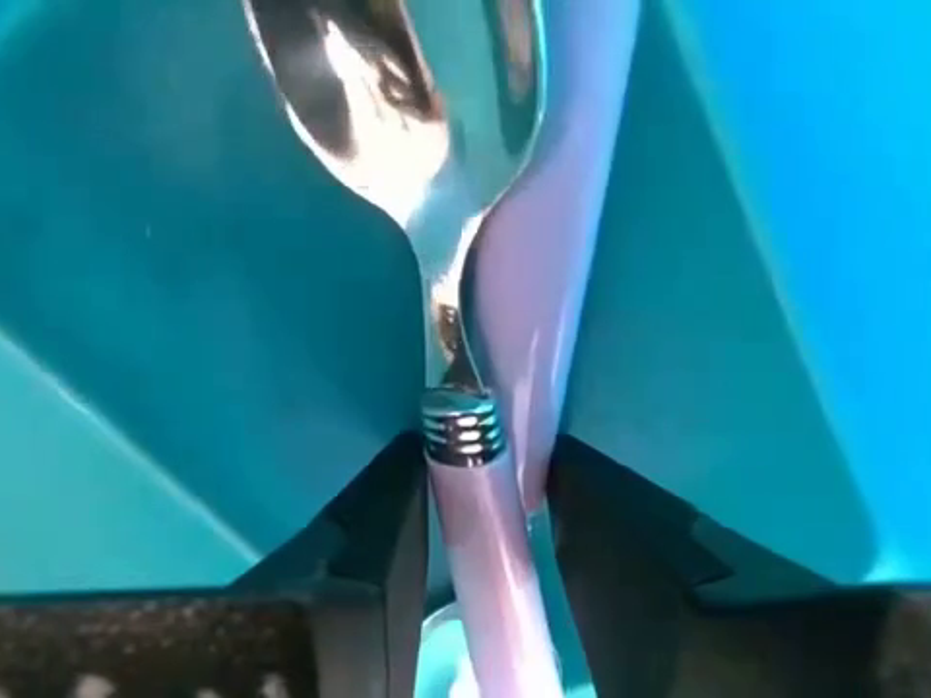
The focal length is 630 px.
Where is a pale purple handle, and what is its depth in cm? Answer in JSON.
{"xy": [501, 611], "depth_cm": 10.4}
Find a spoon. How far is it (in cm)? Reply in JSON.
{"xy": [412, 99], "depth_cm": 8.2}
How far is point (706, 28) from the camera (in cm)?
8.0
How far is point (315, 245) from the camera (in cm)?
9.4
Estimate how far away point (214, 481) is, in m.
0.118
